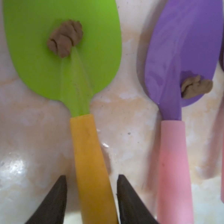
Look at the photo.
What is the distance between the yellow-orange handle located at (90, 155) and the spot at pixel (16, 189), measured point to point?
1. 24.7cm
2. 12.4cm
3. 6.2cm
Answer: 3.
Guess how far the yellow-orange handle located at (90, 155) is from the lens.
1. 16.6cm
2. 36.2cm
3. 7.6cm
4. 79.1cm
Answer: 3.
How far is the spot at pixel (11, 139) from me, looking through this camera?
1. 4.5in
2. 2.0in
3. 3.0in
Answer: 3.
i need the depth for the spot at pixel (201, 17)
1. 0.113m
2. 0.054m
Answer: 1.
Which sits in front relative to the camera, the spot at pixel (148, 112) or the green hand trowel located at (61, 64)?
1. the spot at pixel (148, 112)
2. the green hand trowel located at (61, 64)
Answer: 2.
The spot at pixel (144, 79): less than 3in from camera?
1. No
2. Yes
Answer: 1.
